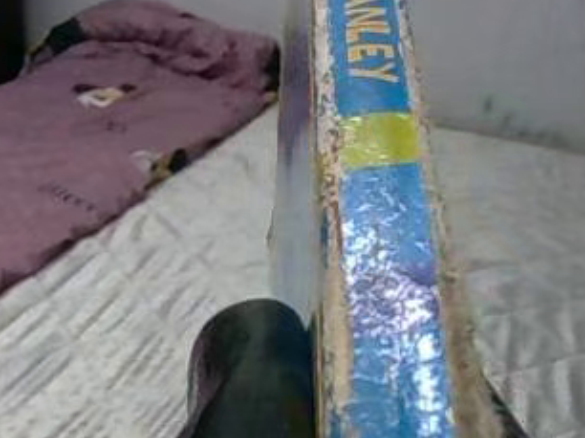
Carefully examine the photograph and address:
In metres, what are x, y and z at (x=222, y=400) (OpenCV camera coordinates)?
(-0.007, 0.017, 0.072)

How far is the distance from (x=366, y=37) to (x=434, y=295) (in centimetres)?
3.7

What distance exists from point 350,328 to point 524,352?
77.0 cm

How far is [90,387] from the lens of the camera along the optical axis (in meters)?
0.67

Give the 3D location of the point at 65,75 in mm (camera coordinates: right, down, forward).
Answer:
(-405, -253, 1411)

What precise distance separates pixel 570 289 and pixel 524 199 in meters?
0.28

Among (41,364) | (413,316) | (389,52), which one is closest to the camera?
(413,316)

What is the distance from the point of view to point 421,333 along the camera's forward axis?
0.211 ft

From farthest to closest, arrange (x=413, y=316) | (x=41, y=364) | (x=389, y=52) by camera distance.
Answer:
(x=41, y=364)
(x=389, y=52)
(x=413, y=316)

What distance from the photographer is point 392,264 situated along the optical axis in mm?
69

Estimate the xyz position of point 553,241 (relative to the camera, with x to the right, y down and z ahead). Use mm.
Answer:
(349, 32, 1044)

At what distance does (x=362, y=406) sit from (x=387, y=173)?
0.96 inches

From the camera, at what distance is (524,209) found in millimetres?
1141

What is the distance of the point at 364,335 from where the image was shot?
65 millimetres

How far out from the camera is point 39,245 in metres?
0.87

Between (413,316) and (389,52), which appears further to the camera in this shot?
(389,52)

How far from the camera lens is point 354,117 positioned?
8.2 centimetres

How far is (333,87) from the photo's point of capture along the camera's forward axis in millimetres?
86

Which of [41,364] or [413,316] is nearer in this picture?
[413,316]

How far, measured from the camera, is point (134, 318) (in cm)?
77.8
